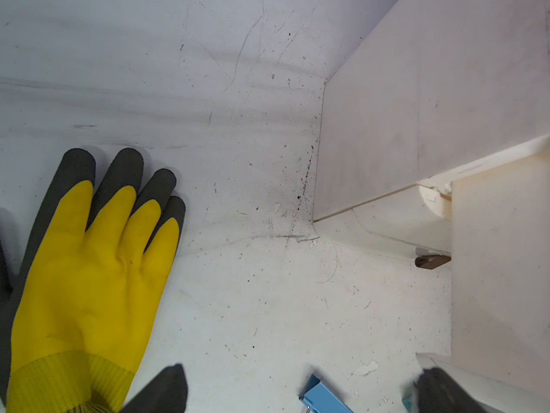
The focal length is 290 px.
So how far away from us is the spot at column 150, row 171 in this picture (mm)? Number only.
282

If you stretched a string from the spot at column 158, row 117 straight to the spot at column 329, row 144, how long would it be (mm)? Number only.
172

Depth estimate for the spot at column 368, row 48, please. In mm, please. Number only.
281

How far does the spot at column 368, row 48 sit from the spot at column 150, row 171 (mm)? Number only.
231

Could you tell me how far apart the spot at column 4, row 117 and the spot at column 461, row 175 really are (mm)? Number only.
335

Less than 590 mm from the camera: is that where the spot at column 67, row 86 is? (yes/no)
yes

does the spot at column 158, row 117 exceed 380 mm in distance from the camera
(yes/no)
no

